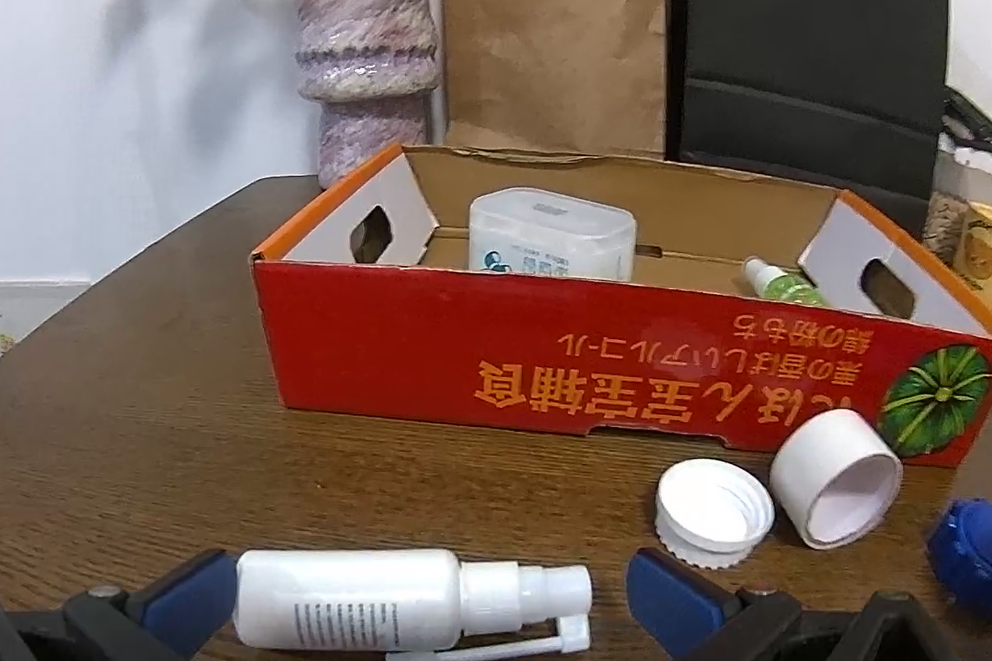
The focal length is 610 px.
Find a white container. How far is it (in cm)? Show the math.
Pixel: (521, 231)
Endpoints: (469, 226), (636, 240)
Size in the image = √((636 - 469)² + (240 - 226)²) = 168 px
Real size ≈ 6.5 cm
Distance from the camera = focal length · real size / size in the image = 610 · 6.5 / 168 = 23.6 cm
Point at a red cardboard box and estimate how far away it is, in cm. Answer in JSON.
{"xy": [376, 312], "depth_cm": 22.9}
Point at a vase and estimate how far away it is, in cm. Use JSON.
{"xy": [366, 57], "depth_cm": 47.0}
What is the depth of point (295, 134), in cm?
64.6
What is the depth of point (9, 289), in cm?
87.5
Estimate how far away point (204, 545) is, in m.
0.204
